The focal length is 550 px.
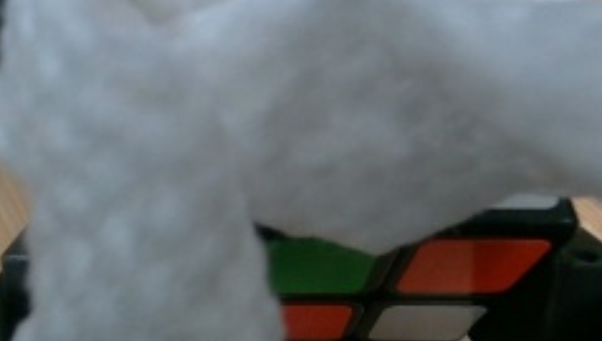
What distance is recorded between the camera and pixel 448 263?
63 millimetres

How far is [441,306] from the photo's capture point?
0.072 meters

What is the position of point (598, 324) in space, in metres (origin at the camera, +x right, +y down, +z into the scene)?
(0.033, 0.017, 0.066)

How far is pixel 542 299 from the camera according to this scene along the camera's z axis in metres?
0.066

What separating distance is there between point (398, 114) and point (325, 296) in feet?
0.098

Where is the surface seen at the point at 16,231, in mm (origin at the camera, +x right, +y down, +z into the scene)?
(-68, 14, 123)

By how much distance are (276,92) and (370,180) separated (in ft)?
0.038

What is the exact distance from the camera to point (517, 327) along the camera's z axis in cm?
7.1

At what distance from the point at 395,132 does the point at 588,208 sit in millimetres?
124

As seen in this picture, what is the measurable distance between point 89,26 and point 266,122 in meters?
0.016

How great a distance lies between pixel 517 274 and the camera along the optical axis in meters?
0.068

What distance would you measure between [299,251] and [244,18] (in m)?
0.026

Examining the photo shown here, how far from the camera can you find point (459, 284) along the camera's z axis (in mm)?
68

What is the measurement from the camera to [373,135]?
47mm

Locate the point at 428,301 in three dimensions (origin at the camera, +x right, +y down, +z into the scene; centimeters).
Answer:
(1.6, 1.6, 7.1)

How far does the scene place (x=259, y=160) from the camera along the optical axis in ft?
0.160

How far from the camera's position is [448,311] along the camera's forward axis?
7.4cm
